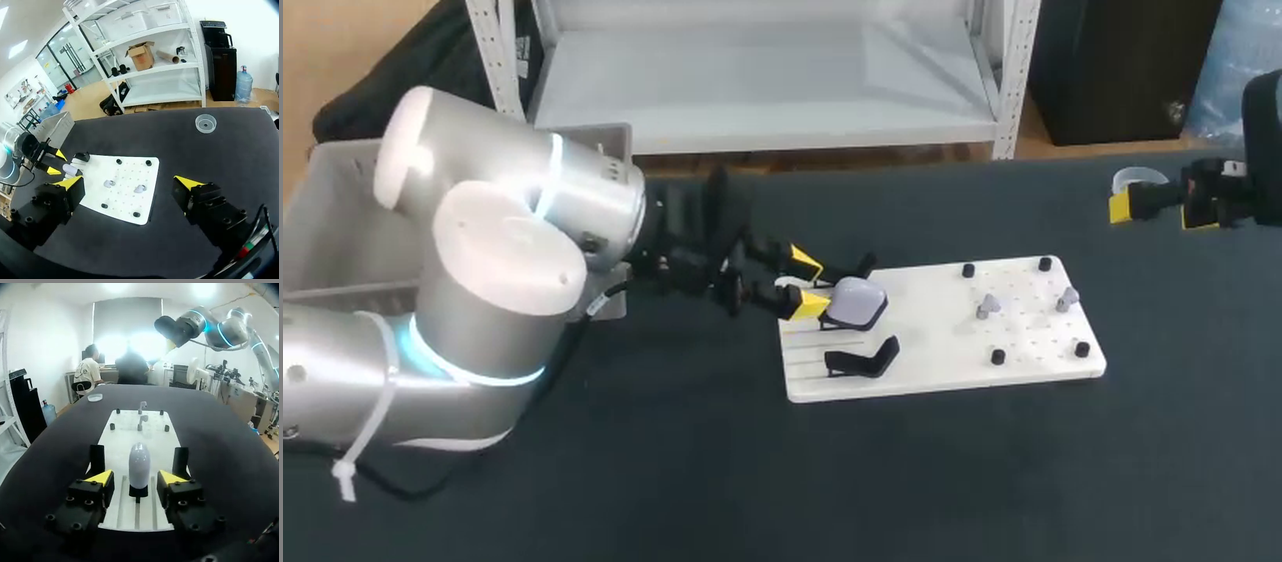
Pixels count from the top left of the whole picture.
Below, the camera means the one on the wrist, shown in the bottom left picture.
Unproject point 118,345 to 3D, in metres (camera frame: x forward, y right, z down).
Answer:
(2.308, -0.456, -1.719)

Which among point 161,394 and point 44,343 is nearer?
point 161,394

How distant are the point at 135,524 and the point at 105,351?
2.972 m

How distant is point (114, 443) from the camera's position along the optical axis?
8.97 inches

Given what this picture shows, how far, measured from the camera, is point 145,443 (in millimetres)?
231

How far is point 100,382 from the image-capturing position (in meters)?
1.688

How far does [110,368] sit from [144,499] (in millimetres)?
2281

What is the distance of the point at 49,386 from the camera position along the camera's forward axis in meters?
1.648

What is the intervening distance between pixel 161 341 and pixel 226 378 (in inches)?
60.88

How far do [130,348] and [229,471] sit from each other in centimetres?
184.6

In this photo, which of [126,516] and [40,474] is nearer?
[126,516]

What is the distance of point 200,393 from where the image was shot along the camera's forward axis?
0.614 meters

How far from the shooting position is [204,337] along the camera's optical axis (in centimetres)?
205.3

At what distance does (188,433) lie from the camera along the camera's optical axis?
273mm

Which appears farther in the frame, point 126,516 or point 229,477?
point 229,477

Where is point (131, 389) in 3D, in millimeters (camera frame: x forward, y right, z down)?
(599, -39, -168)

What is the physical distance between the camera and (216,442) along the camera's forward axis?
0.242 m
